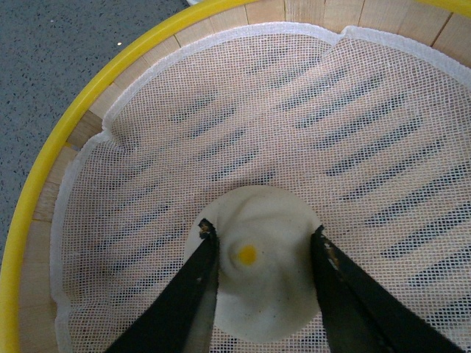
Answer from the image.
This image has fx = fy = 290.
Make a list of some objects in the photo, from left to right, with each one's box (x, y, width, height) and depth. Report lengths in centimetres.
- bamboo steamer basket: [0, 0, 471, 353]; 11.4 cm
- white mesh cloth: [51, 24, 420, 329]; 13.6 cm

